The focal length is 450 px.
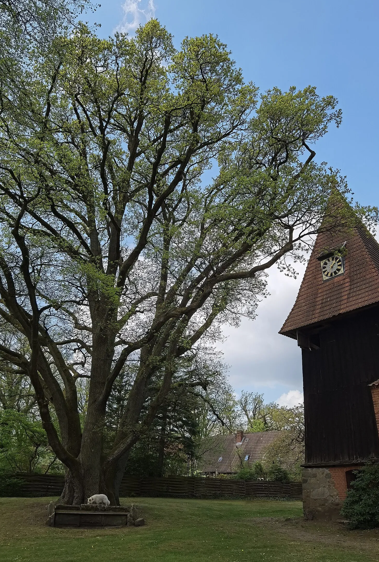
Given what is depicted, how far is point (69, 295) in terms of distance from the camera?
15.0m

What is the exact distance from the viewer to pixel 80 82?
40.1 feet

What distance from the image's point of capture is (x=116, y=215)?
13444 millimetres

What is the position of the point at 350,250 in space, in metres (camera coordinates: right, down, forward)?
(6.20, -1.19, 17.28)

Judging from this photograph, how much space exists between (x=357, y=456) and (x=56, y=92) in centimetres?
1402

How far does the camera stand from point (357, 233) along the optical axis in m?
17.2

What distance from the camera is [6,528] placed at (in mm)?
11358

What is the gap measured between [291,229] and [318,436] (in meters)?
7.45

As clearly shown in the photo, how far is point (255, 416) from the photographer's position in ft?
166

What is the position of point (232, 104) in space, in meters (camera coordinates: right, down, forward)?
(1.25, -5.21, 12.98)

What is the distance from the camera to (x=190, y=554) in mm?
8657

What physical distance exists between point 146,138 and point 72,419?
8948mm

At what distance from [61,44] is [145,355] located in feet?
30.6

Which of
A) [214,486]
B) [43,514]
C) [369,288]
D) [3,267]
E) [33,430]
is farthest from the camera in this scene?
[214,486]

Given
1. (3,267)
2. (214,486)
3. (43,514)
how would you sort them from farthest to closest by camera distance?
(214,486)
(43,514)
(3,267)

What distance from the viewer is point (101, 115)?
12.7 metres

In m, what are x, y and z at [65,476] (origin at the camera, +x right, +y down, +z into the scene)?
(-3.74, 5.86, 13.62)

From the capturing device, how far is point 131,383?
78.1 ft

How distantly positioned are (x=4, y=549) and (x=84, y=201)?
822 centimetres

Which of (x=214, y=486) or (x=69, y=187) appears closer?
(x=69, y=187)

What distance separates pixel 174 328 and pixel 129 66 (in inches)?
313

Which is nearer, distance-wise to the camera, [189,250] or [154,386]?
[189,250]

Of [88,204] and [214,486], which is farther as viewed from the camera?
[214,486]
